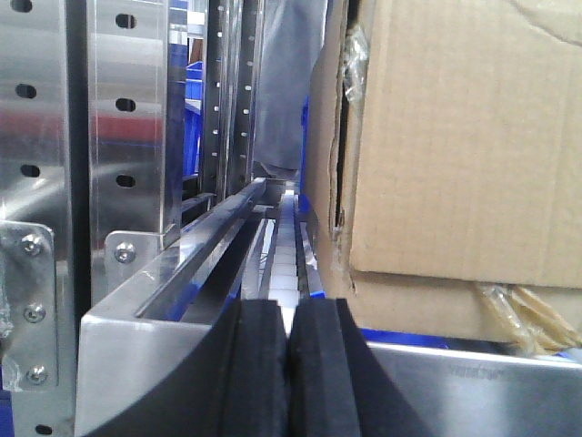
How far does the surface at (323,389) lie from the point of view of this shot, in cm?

7.1 centimetres

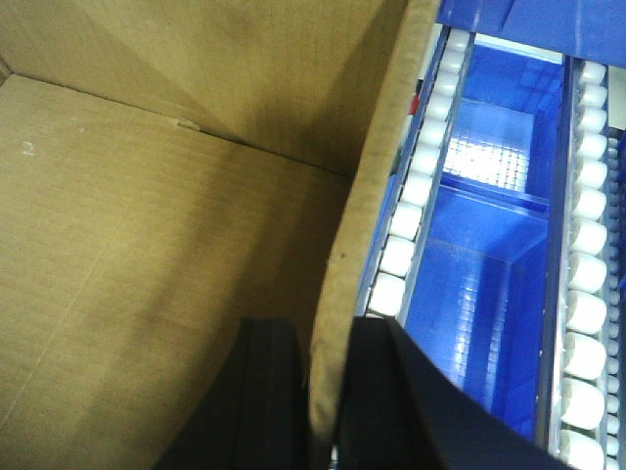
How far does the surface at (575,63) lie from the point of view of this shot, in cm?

54.6 centimetres

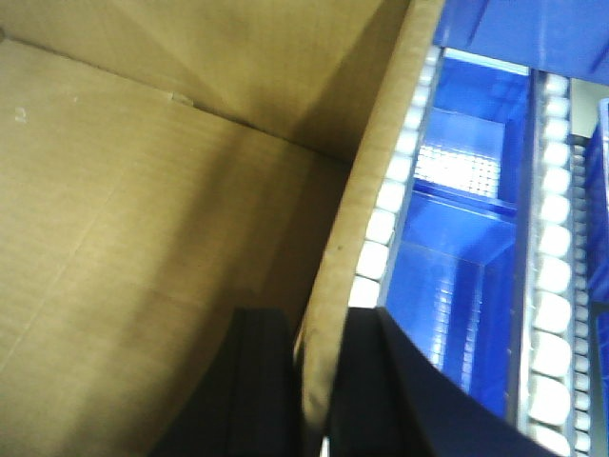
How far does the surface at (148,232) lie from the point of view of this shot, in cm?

30.3 centimetres

